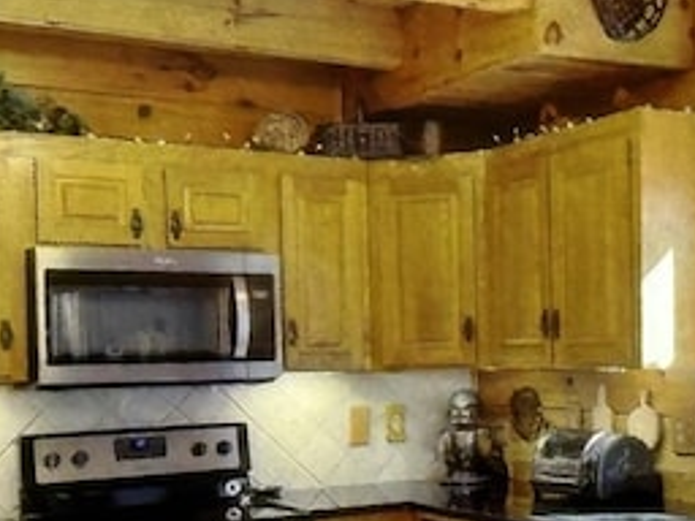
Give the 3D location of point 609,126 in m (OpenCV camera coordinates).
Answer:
(0.79, -0.40, 3.57)

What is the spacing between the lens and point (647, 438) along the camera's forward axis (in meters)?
3.72

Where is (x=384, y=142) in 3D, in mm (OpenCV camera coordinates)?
(139, -419, 4363)

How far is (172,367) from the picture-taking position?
388 centimetres

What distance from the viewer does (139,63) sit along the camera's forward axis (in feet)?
14.2

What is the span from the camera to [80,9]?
3829mm

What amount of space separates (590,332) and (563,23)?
0.92m

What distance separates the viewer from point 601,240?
356 centimetres

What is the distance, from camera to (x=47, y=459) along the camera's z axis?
3.94 meters

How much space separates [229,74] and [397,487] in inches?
63.4

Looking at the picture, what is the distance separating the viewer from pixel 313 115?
4.58 meters

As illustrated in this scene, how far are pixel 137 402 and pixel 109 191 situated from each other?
731 mm

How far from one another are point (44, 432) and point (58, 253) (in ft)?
2.13

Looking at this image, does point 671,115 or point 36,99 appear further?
point 36,99

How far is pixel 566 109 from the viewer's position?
4.27m

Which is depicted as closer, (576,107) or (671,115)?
(671,115)

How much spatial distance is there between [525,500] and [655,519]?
24.6 inches

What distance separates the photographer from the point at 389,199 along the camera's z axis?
4294 mm

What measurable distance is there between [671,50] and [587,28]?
299 millimetres

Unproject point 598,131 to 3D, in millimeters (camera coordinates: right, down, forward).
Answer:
(763, -392, 3610)
